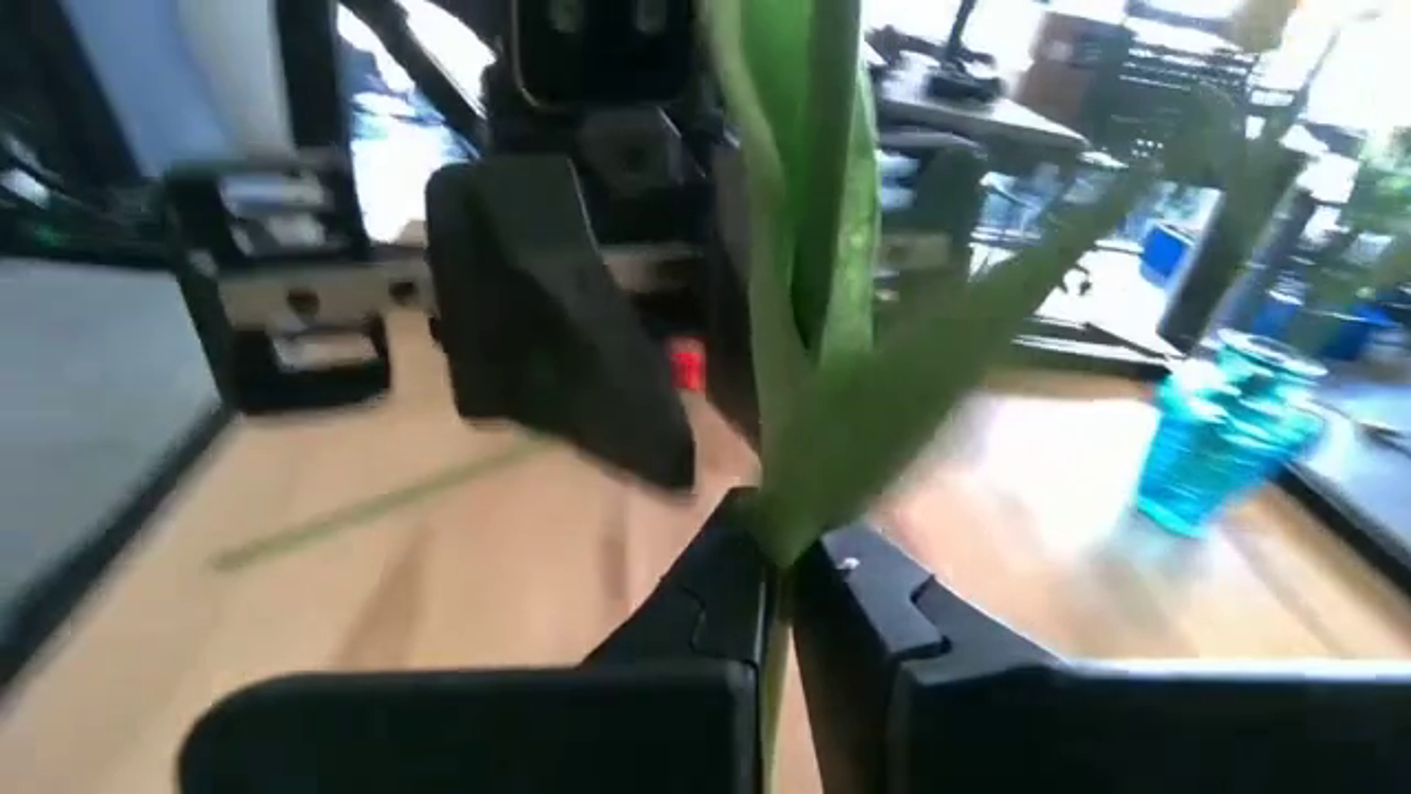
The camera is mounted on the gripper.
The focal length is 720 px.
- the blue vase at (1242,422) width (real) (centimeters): 8.2
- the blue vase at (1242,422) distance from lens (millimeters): 430
